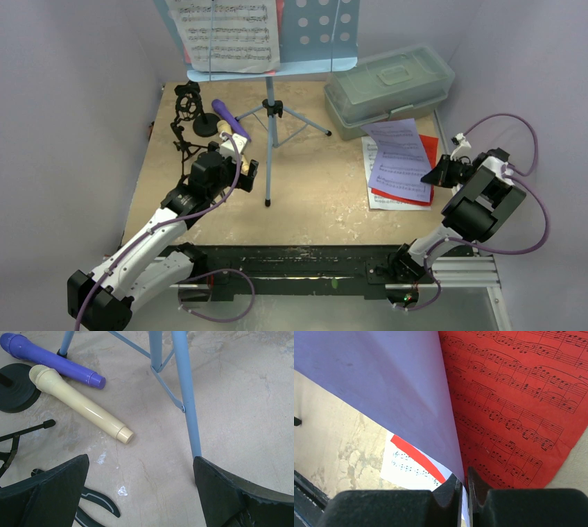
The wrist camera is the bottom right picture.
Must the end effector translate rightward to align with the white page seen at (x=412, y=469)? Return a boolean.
False
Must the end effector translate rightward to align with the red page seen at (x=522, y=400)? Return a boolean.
True
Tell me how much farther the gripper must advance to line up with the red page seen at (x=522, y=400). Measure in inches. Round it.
Roughly 3in.
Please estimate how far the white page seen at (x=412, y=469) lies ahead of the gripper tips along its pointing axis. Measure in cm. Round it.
The white page seen at (x=412, y=469) is 7cm ahead.
